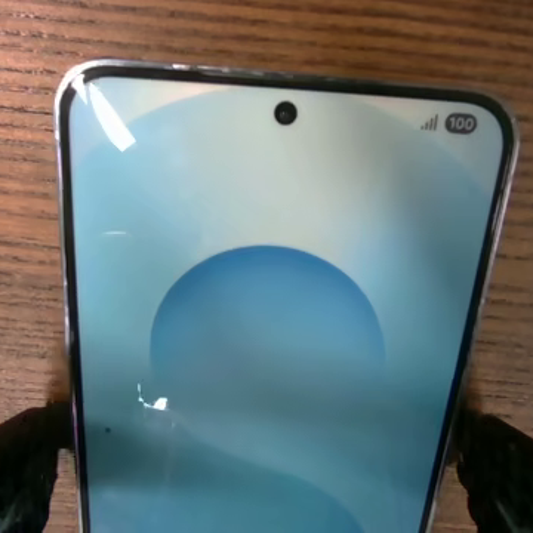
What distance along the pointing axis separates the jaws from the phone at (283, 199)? 6 millimeters
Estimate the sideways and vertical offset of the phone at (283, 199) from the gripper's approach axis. 4 millimeters to the right, 47 millimeters up
